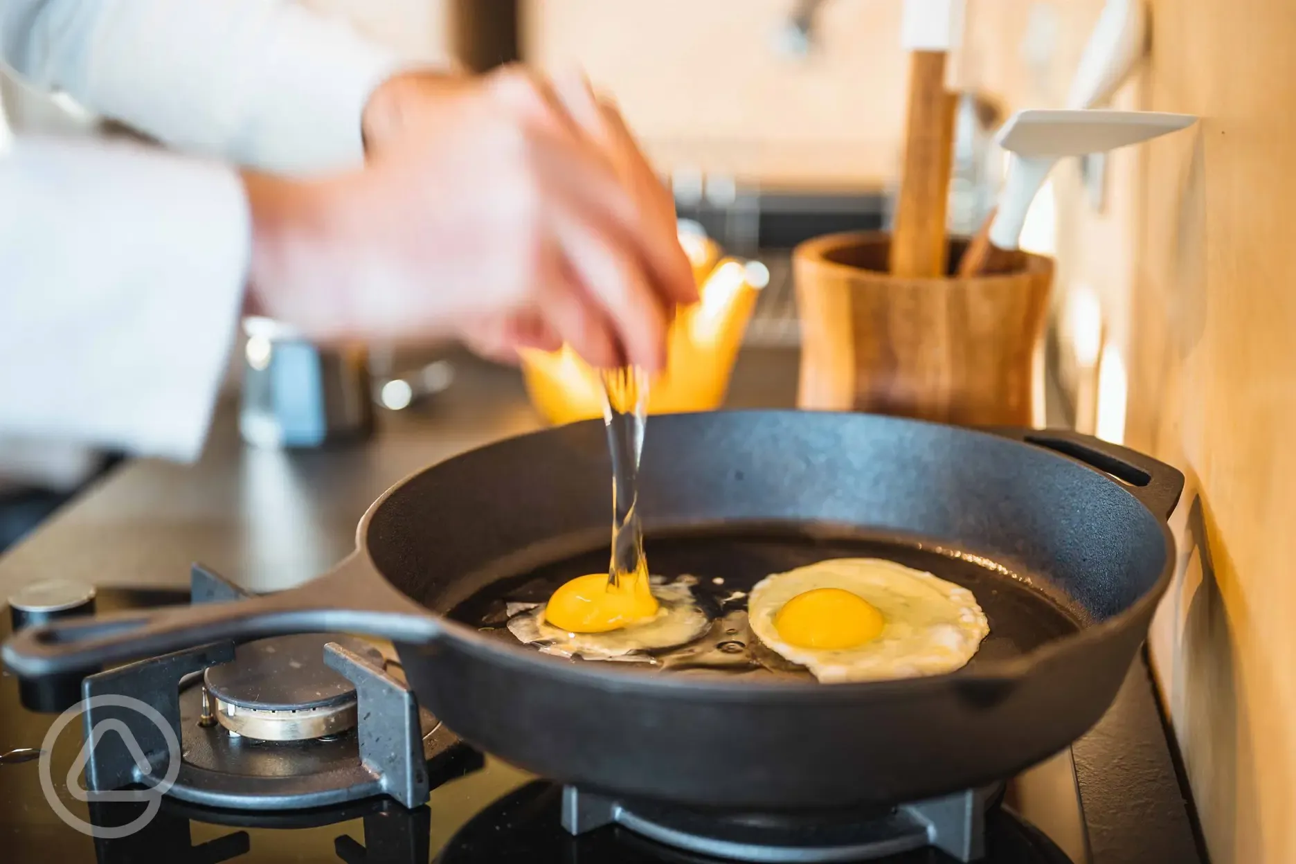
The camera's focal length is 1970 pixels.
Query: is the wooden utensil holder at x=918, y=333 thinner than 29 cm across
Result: yes
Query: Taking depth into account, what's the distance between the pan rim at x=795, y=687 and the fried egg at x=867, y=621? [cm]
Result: roughly 21.5 cm
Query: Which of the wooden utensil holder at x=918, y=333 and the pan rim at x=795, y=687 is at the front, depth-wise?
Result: Pretty sure it's the pan rim.
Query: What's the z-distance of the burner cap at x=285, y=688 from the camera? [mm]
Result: Approximately 825 mm.
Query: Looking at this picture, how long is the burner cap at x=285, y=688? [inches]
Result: I'd put the burner cap at x=285, y=688 at 2.8 in.
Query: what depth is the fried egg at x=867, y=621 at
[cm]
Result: It's 85.2 cm away.
